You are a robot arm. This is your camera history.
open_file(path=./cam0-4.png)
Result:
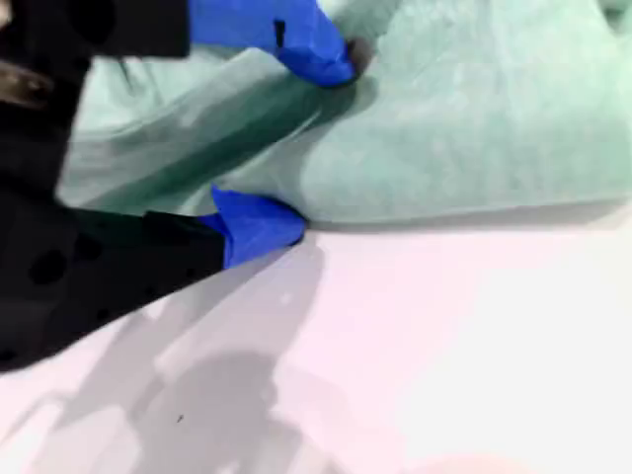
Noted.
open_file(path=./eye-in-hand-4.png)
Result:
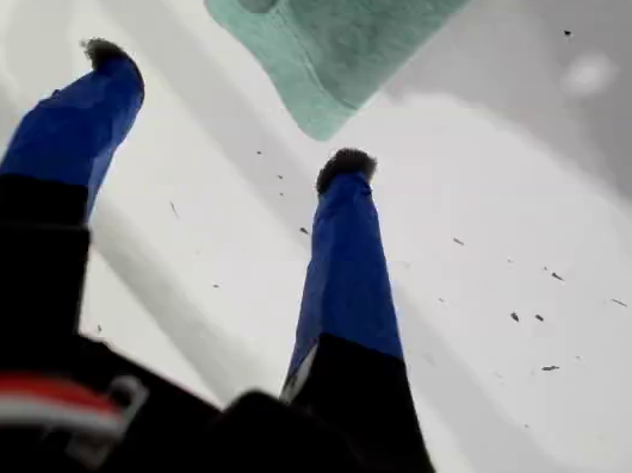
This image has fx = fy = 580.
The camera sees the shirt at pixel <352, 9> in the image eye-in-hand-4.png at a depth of 192 mm.
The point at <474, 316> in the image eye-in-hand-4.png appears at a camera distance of 249 mm.
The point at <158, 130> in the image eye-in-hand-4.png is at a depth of 293 mm.
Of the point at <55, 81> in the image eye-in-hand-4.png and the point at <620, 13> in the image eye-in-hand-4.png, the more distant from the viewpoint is the point at <55, 81> in the image eye-in-hand-4.png.
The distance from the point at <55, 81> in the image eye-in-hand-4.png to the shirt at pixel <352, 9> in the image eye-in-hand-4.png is 195 mm.
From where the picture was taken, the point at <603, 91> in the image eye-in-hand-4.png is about 172 mm away.
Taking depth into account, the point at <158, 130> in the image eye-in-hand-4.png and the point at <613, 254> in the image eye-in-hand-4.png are 212 mm apart.
